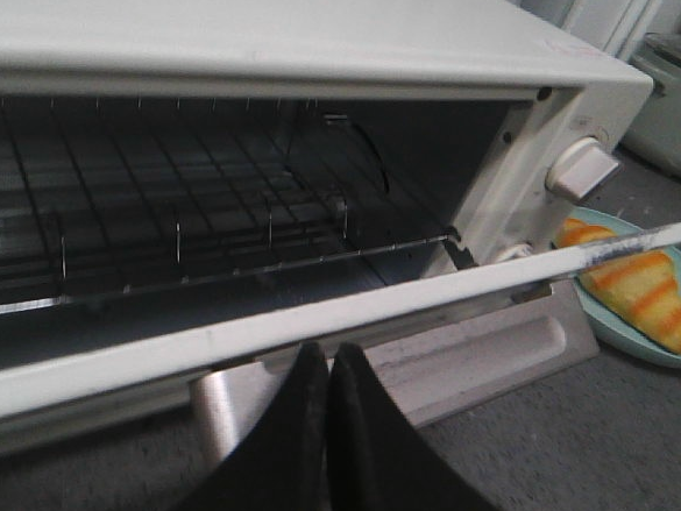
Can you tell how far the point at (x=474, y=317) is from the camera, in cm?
The depth is 16.5 cm.
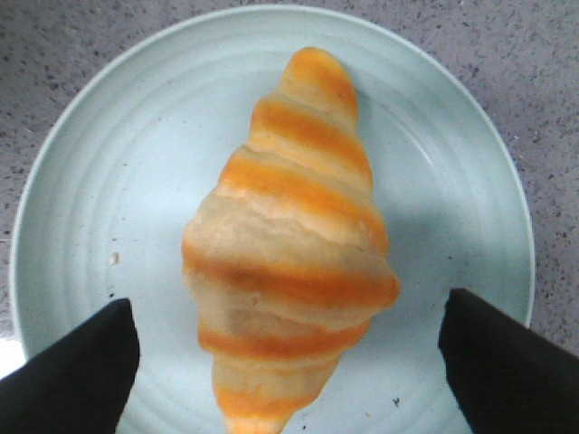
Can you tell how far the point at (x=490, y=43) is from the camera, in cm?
The depth is 23.0 cm.
